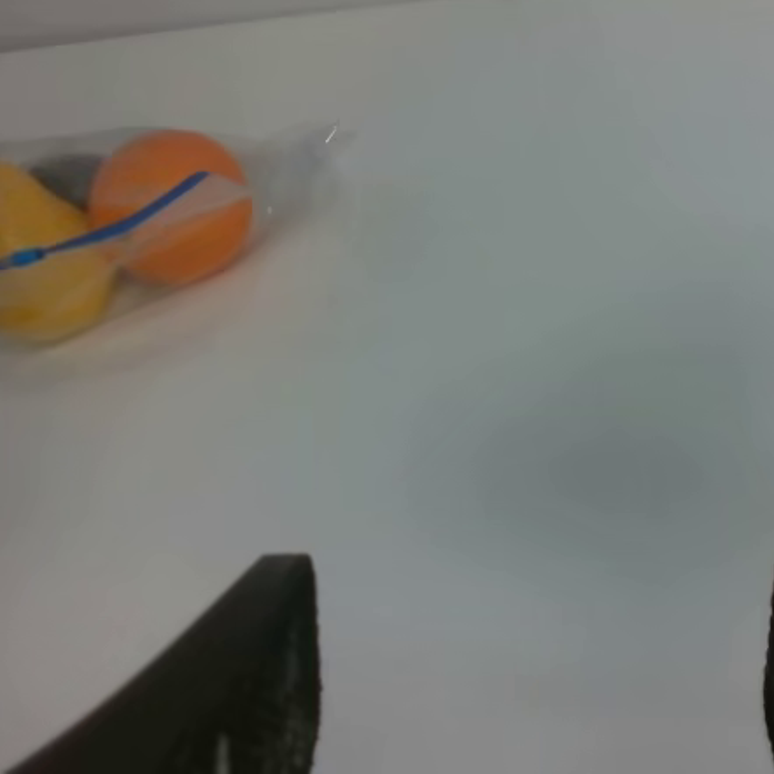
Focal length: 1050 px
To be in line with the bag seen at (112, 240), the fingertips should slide 0.18 m left.
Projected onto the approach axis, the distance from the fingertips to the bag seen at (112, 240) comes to 0.38 m.
